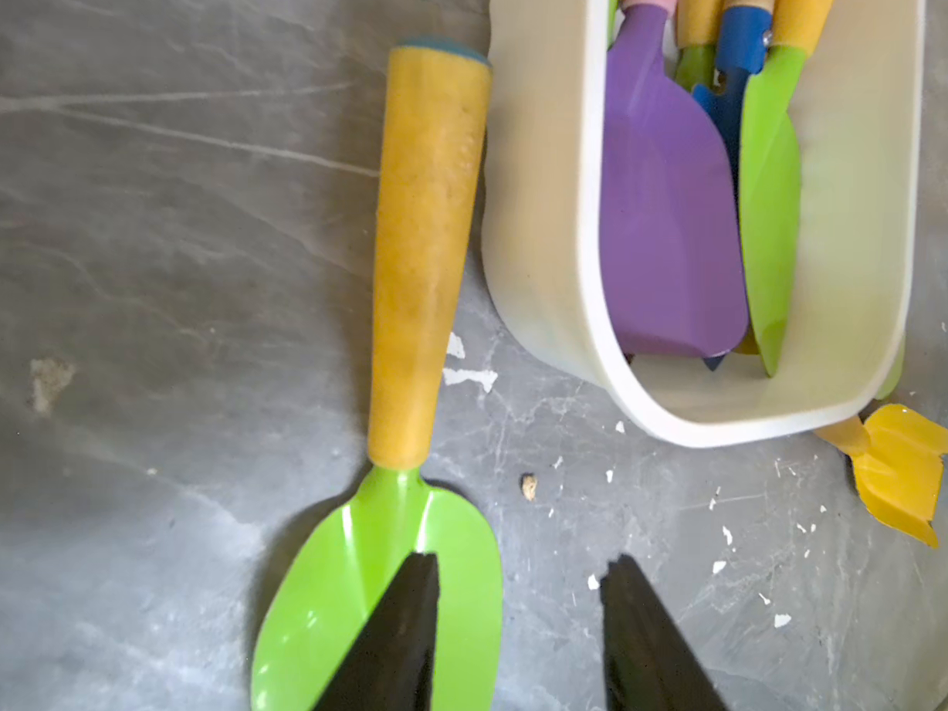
**Question:** Which way, left or right, should the shovel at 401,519 be dragged across the image to reach the white storage box at 854,110?
**Answer:** right

**Question:** Holding the yellow handle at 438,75 in place, does the gripper have to shift left to align with it horizontally?
**Answer:** Yes.

**Question:** Assuming the white storage box at 854,110 stays put, should the shovel be carried down or up in the picture to reach it?
**Answer:** up

**Question:** Does moving the yellow handle to where the white storage box at 854,110 is mean moving it farther from the camera or closer to the camera?
**Answer:** farther

